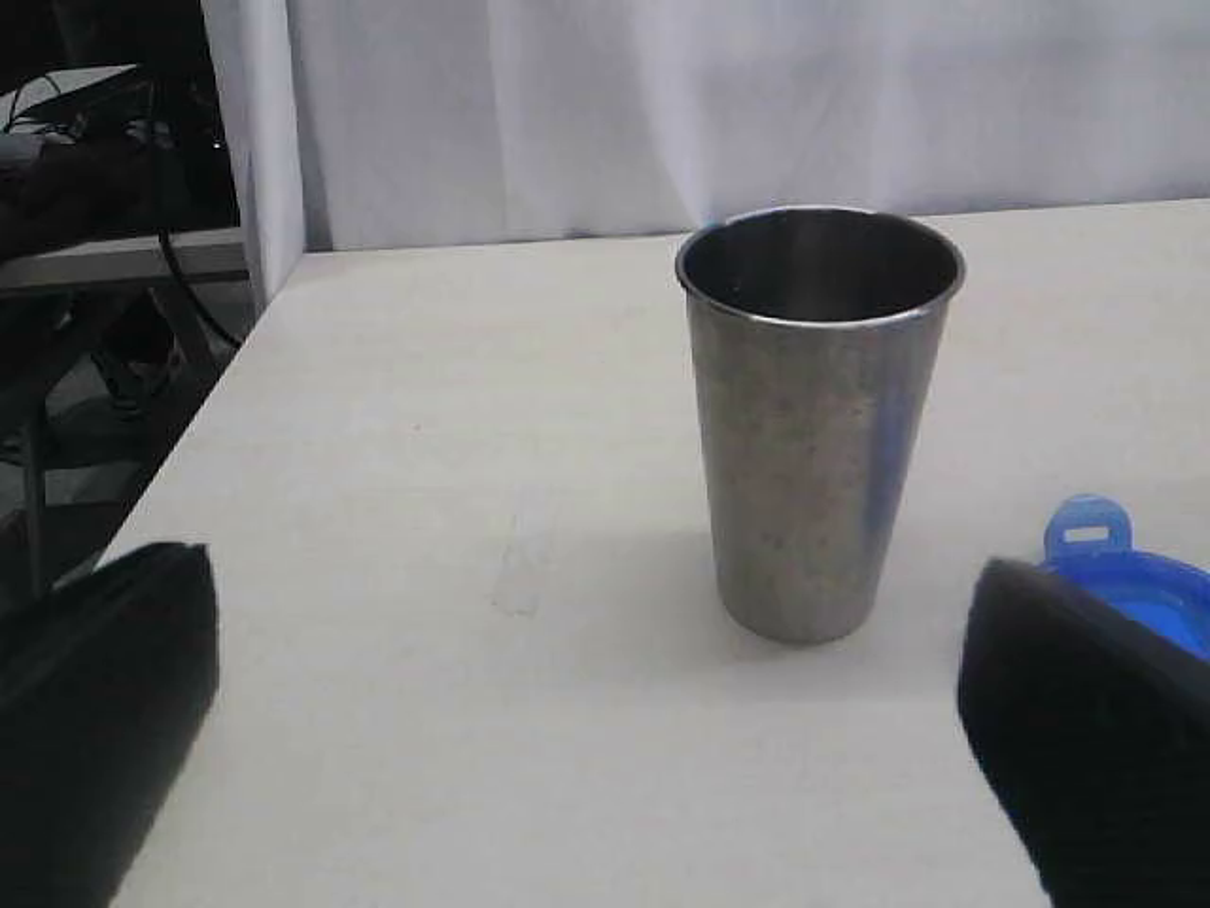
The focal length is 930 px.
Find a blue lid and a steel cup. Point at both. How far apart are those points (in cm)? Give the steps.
Blue lid: pixel (1135, 577), depth ≈ 36.3 cm
Steel cup: pixel (819, 424), depth ≈ 28.3 cm
Difference across the image ≈ 15.2 cm
Depth difference = 36.3 - 28.3 = 8.0 cm
Distance = √(difference across the image² + depth difference²) = √(15.2² + 8.0²) = 17.2 cm
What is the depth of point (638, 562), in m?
0.394
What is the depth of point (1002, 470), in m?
0.428
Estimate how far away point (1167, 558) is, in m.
0.366
